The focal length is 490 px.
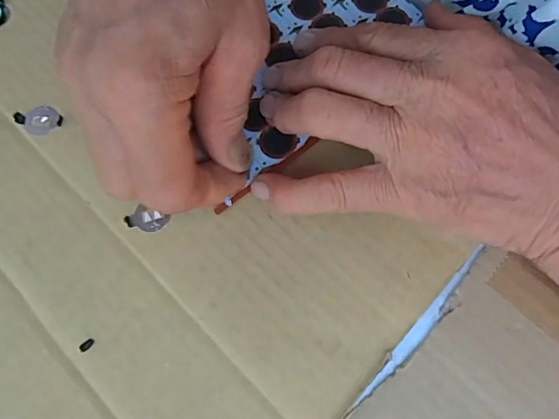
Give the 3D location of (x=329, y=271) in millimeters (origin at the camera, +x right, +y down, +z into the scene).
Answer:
(22, 27, 220)

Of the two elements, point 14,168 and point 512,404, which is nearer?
point 512,404

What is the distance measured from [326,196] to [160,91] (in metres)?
0.08

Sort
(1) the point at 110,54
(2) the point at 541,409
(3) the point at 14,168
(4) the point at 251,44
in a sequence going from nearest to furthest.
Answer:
(1) the point at 110,54 → (4) the point at 251,44 → (2) the point at 541,409 → (3) the point at 14,168

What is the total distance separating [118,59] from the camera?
0.15 m

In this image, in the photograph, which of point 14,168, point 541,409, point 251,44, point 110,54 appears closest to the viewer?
point 110,54

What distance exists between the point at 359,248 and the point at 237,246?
0.06 m

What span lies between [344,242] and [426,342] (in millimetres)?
54

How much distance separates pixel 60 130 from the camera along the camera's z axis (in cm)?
25.0

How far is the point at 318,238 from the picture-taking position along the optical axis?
0.733ft

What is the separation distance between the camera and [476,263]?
217 mm

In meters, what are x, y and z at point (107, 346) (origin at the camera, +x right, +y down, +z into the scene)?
(-0.071, 0.056, 0.221)

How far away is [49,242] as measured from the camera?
9.24 inches

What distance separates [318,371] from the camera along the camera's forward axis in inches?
8.28

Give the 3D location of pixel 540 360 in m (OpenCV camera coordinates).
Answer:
(0.108, 0.062, 0.203)

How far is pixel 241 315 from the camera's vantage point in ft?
0.72

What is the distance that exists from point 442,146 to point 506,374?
99 mm

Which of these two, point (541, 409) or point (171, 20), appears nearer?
point (171, 20)

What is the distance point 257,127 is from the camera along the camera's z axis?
23.9cm

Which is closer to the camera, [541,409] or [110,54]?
[110,54]

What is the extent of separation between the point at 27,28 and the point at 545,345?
0.30m

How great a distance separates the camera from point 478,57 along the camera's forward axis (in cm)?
17.5

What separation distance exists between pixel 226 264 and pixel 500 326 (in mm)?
121
